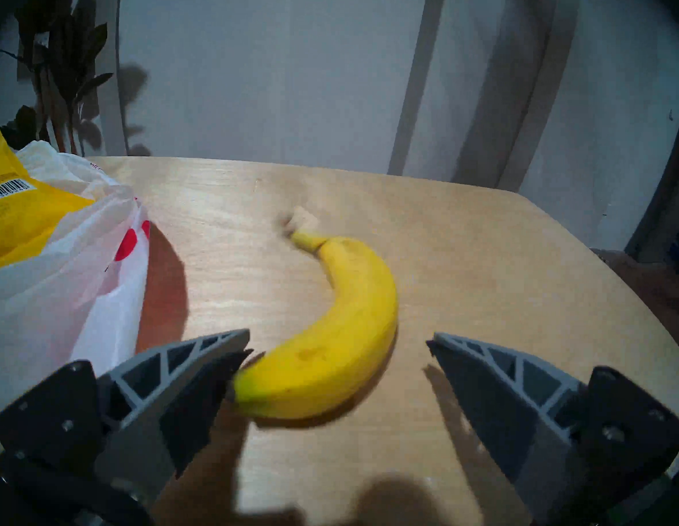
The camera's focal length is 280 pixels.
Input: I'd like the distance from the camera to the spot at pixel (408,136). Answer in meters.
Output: It's about 1.422 m away.
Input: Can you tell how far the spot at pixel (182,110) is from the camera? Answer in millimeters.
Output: Its depth is about 1187 mm.
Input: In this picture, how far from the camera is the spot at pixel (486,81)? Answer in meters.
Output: I'd say 1.289 m.
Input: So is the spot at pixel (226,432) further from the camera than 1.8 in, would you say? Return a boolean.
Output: true
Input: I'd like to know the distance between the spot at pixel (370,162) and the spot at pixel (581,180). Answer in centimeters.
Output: The distance is about 134.4 cm.
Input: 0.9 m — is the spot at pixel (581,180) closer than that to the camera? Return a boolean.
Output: false
